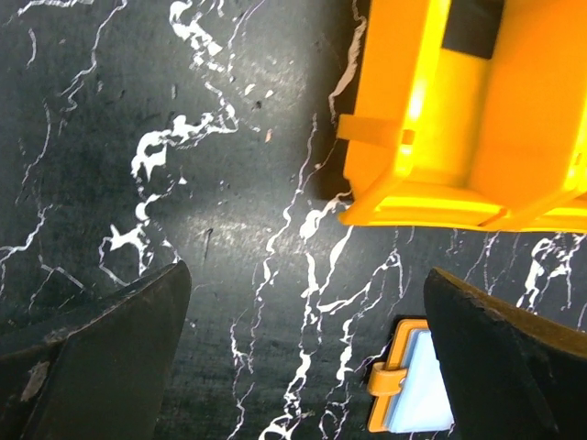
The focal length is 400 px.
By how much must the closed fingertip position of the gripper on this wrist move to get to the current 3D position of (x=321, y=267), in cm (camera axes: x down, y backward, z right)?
(1.3, -12.4, 1.5)

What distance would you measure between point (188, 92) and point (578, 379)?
0.693 ft

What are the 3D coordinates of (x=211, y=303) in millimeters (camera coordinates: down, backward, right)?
(54, -256, -52)

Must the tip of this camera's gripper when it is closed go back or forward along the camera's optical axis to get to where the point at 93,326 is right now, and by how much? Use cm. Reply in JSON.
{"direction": "back", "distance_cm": 6.2}

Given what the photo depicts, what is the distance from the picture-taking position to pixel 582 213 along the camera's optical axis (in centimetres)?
27.5

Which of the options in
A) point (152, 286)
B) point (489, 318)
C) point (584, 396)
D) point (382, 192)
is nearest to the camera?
point (584, 396)

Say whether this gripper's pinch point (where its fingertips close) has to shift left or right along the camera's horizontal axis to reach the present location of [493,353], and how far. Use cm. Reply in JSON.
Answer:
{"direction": "right", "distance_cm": 4.3}

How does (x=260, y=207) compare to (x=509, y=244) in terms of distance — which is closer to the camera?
(x=260, y=207)

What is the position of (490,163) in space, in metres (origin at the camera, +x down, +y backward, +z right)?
(-0.039, -0.266, 0.135)

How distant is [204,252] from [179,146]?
6.5 cm

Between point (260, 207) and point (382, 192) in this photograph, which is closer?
point (382, 192)

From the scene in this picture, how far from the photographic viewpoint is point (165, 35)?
0.21 m

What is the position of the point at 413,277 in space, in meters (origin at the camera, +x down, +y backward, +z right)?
(0.044, -0.299, 0.092)

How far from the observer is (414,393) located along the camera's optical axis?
1.023 ft

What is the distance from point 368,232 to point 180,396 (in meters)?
0.17

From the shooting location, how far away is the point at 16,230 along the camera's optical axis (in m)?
0.21

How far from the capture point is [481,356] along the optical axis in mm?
96

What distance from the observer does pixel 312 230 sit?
263 mm

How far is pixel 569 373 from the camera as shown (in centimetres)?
6.3

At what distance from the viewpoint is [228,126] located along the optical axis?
23.0 centimetres

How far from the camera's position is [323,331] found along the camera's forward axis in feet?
0.94

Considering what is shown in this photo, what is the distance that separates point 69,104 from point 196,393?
0.19 m

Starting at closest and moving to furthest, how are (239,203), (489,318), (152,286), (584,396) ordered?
(584,396)
(489,318)
(152,286)
(239,203)

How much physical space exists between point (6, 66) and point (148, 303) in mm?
157

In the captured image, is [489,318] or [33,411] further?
[489,318]

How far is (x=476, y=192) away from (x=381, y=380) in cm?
15.7

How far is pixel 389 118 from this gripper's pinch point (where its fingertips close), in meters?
0.09
